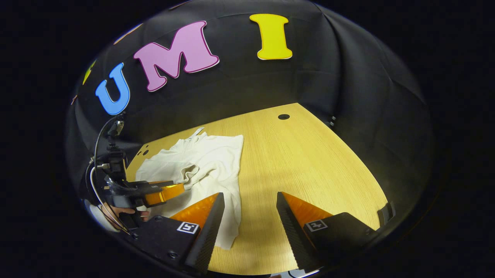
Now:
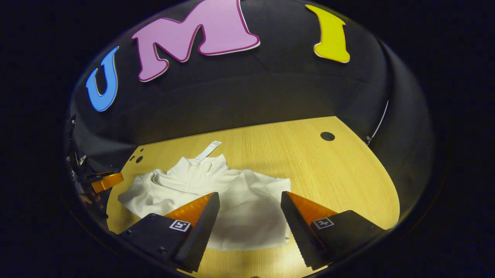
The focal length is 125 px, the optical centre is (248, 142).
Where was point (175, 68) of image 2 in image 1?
[171, 82]
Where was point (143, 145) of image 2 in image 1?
[148, 143]
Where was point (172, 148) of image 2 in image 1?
[172, 136]
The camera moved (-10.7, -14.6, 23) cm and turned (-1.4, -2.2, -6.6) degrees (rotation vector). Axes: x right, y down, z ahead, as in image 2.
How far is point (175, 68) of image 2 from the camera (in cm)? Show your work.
In image 1: (171, 82)
Lens distortion: too large to triangulate
Estimated depth ≈ 27.2 cm
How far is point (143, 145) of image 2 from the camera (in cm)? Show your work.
In image 1: (148, 143)
Lens distortion: too large to triangulate
Estimated depth ≈ 57.0 cm
